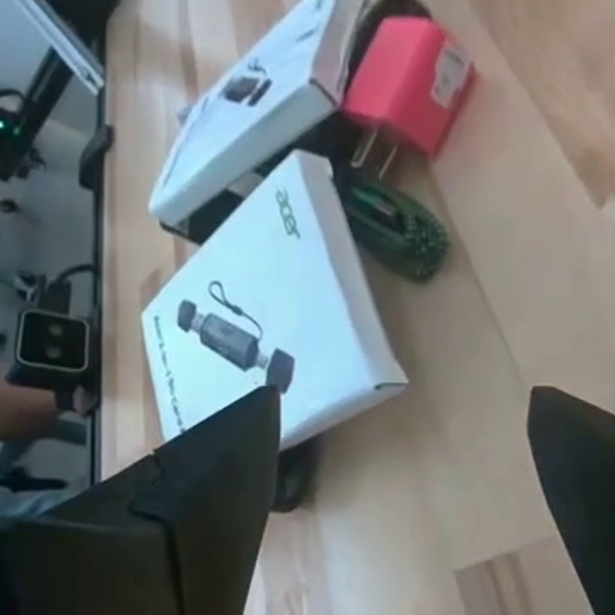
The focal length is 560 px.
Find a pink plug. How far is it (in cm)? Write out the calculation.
Position in the image: (407, 82)
Edge pixels: (356, 75), (452, 123)
Apparent size = sqrt((452 - 356)**2 + (123 - 75)**2) = 107 px
Physical size ~ 4.1 cm
Distance from the camera = focal length * physical size / apparent size = 560 * 4.1 / 107 = 21.5 cm
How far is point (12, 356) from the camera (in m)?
0.35
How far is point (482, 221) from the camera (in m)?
0.20
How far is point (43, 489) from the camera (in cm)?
74.5
